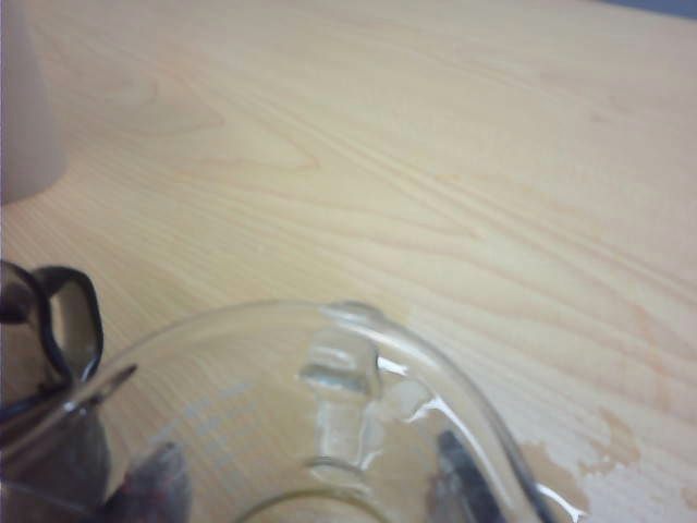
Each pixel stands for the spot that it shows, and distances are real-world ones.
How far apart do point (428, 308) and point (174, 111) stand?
21.1 centimetres

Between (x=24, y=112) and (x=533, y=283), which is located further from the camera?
(x=24, y=112)

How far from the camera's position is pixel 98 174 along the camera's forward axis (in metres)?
0.25

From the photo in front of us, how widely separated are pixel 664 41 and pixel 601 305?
311 millimetres

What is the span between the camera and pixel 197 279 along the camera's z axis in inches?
7.64

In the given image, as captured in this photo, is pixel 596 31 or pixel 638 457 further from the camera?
pixel 596 31

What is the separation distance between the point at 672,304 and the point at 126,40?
1.345 ft

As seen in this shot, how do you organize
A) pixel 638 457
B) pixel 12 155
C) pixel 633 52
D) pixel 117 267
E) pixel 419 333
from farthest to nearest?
pixel 633 52
pixel 12 155
pixel 117 267
pixel 419 333
pixel 638 457

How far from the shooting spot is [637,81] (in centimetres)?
33.0

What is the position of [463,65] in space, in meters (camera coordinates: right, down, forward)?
(0.077, -0.137, 0.352)

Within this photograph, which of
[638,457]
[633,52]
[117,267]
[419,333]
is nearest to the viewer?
[638,457]

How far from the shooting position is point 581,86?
0.32 m

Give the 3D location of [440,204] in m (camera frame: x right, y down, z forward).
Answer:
(0.040, -0.026, 0.230)

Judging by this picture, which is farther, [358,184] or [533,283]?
[358,184]

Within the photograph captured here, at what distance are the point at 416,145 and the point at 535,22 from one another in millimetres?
235

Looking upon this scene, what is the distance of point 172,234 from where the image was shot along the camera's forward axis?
0.703 ft

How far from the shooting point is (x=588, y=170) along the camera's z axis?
0.820ft

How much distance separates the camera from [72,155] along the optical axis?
0.26 metres

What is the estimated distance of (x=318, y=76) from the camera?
33.9 cm

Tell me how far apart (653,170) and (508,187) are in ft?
0.25

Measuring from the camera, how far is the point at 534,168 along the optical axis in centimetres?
25.2

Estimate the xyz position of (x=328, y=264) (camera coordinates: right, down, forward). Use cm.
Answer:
(-1.1, 0.2, 20.0)

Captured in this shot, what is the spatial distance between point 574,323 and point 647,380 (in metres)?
0.03
